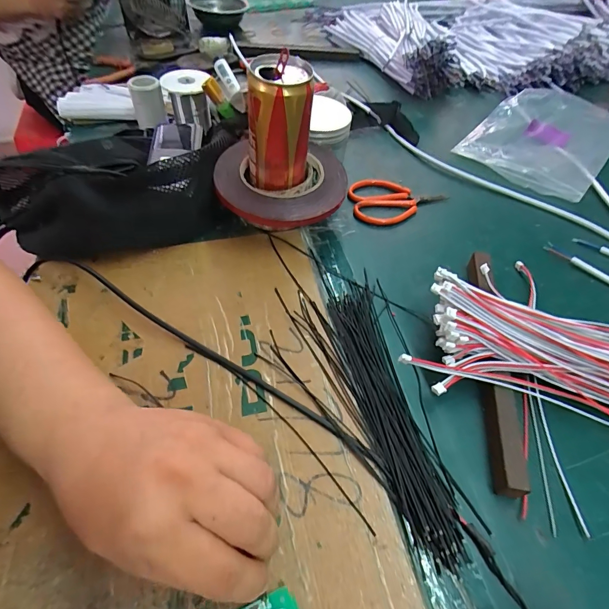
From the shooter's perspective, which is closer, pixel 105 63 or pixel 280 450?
pixel 280 450

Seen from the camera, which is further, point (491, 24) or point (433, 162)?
point (491, 24)

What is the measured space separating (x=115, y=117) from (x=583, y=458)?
65.6cm

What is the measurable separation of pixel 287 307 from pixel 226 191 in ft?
0.44

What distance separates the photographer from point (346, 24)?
0.79m

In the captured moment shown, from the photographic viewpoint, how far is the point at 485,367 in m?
0.29

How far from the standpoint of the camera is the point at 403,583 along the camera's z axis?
21.9cm

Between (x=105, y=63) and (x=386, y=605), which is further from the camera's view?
(x=105, y=63)

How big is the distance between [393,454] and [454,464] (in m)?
0.05

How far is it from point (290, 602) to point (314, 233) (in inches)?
12.52

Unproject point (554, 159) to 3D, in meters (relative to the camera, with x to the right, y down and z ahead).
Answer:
(0.333, -0.194, 0.506)

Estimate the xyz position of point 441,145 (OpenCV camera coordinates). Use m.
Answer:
(0.197, -0.229, 0.548)

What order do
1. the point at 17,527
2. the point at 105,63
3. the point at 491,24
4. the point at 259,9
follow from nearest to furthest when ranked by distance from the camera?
the point at 17,527, the point at 105,63, the point at 491,24, the point at 259,9

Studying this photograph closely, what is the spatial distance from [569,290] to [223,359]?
13.18 inches

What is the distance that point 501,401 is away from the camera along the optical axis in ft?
0.90

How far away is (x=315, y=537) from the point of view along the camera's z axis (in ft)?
0.76

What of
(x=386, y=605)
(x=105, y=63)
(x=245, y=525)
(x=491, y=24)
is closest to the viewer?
(x=245, y=525)

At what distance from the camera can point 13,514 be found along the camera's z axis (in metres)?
0.24

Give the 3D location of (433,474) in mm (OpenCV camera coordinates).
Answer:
(87, 115, 256)

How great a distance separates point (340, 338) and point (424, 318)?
0.273ft

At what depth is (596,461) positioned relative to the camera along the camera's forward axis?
0.885ft

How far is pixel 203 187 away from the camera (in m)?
0.38

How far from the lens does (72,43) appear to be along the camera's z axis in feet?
3.11
